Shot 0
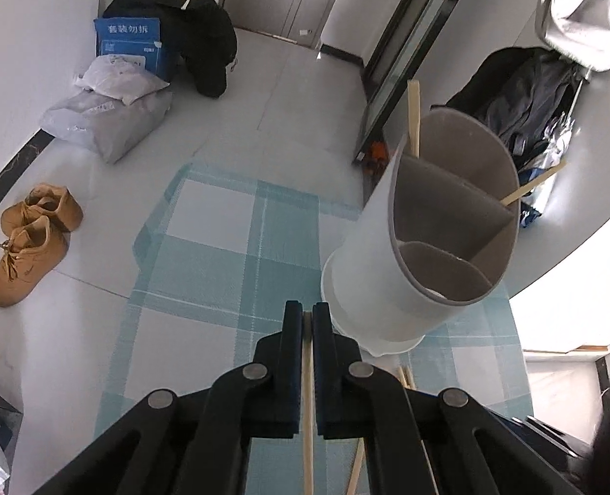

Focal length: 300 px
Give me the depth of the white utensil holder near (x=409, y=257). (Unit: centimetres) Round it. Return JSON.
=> {"answer_cm": 18}
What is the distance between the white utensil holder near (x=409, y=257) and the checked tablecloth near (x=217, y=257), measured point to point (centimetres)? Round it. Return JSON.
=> {"answer_cm": 16}
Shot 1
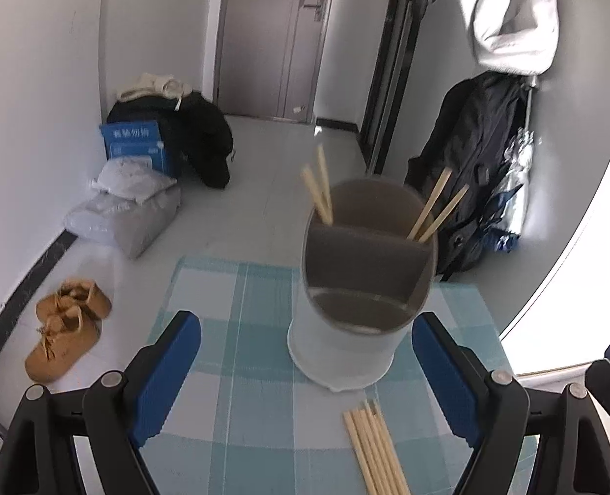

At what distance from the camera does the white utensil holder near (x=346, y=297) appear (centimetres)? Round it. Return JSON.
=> {"answer_cm": 23}
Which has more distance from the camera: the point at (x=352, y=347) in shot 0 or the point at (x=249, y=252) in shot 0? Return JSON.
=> {"answer": "point at (x=249, y=252) in shot 0"}
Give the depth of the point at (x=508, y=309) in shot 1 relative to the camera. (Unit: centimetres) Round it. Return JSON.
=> {"answer_cm": 47}
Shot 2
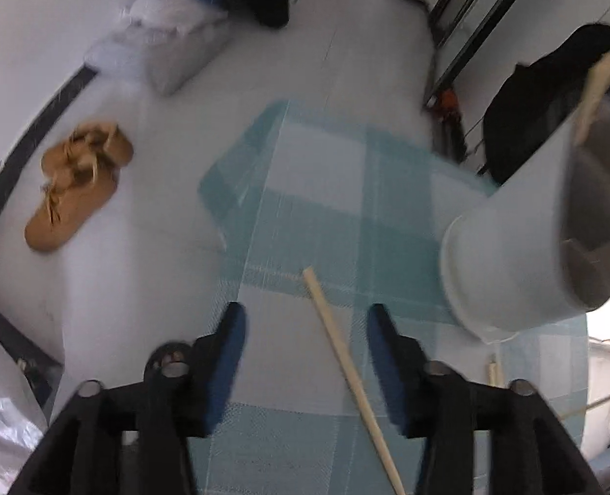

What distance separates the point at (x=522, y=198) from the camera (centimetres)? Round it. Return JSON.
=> {"answer_cm": 15}
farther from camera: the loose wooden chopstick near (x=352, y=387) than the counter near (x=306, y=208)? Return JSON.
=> {"answer": false}
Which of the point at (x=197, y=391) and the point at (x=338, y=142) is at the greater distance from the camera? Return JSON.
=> {"answer": "point at (x=338, y=142)"}
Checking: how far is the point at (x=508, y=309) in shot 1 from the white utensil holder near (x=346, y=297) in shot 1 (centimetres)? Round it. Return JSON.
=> {"answer_cm": 43}
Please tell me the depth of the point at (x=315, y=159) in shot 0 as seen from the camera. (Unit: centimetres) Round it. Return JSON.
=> {"answer_cm": 110}
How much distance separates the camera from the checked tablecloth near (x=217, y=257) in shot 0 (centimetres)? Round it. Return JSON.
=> {"answer_cm": 25}
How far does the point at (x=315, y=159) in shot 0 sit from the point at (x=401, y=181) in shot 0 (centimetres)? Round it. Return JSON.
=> {"answer_cm": 96}
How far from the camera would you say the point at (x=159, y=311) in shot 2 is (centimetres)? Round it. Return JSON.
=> {"answer_cm": 54}
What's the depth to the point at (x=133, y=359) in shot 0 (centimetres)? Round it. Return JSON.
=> {"answer_cm": 18}
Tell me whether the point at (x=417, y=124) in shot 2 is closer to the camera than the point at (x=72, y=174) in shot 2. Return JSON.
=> {"answer": false}
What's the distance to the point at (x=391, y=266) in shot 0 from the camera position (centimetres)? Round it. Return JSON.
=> {"answer_cm": 17}
